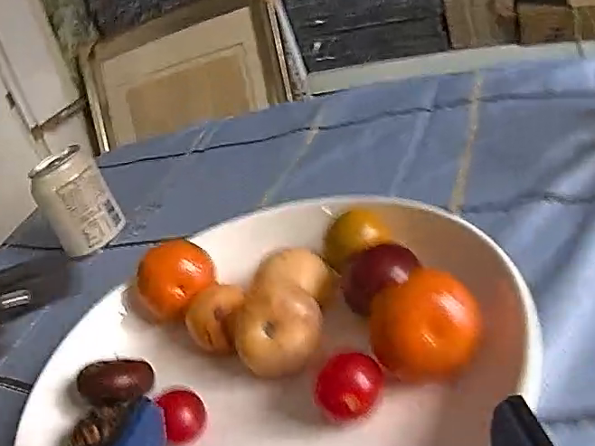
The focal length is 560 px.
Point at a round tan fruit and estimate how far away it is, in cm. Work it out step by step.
Position in the image: (211, 311)
Edges: (205, 351), (220, 284)
Apparent size = sqrt((220 - 205)^2 + (351 - 284)^2) = 69 px
Actual size ≈ 3.6 cm
Distance = focal length * actual size / apparent size = 560 * 3.6 / 69 = 29.2 cm
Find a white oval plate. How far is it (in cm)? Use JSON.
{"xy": [427, 434], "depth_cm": 21.4}
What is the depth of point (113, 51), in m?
1.399
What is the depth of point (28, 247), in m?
0.526
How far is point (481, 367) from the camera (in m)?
0.219
